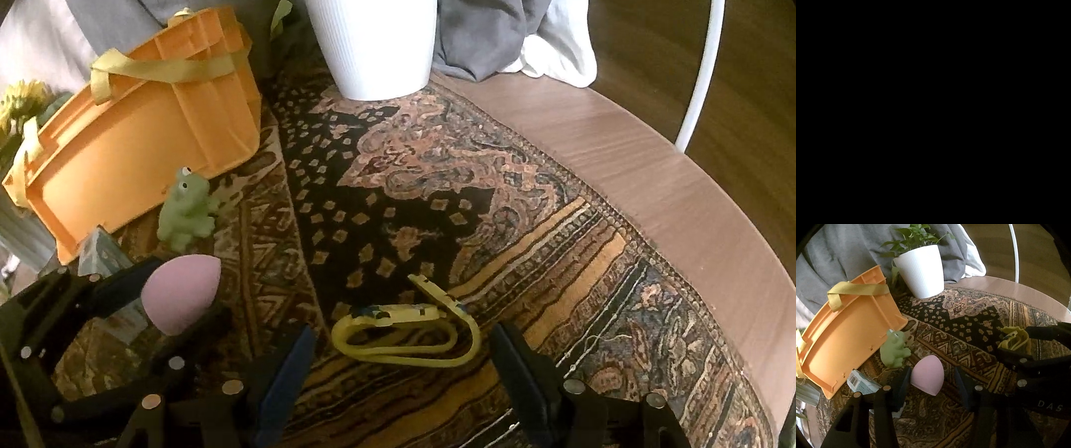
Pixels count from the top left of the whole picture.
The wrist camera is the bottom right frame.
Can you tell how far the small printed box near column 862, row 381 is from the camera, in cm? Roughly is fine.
9
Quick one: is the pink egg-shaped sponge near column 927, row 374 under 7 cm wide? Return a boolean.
true
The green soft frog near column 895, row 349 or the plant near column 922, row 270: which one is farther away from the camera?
plant
